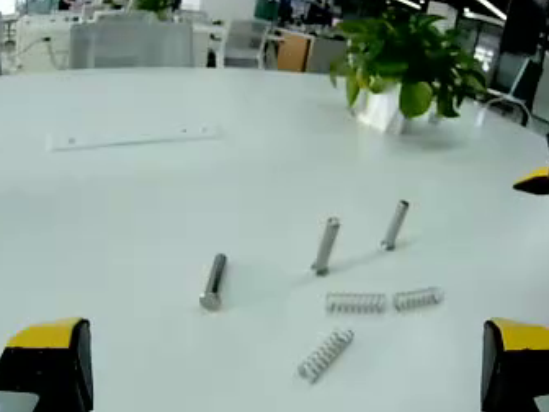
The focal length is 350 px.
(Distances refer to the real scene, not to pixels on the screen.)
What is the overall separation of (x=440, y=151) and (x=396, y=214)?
1.566ft

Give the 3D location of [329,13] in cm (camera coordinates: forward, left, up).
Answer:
(529.0, -94.8, 330.2)

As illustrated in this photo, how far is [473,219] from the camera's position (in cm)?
46.3

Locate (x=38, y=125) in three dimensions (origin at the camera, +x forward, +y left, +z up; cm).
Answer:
(50.7, 42.6, 13.5)

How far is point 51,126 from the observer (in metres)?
0.510

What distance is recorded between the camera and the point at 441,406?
20.3cm

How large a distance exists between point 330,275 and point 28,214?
32.4 centimetres

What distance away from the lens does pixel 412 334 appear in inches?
10.48

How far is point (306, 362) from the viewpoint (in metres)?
0.232

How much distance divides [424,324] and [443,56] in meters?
0.568

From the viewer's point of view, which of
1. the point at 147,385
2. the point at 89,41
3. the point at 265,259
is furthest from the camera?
the point at 89,41

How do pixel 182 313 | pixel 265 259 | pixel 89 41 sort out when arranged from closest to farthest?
pixel 182 313, pixel 265 259, pixel 89 41

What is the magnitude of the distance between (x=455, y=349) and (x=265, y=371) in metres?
0.163

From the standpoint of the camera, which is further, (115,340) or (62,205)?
(62,205)

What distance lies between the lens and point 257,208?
0.405 metres

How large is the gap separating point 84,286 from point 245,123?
484 mm

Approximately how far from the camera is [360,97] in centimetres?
79.5

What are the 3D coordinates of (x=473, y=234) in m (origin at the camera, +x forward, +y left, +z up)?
(0.426, -0.275, -0.045)

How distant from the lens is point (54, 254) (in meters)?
0.274

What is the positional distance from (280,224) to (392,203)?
181 mm

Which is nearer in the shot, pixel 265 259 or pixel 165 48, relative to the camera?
pixel 265 259

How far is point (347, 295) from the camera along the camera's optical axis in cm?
28.5

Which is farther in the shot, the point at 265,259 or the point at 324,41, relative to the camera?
the point at 324,41
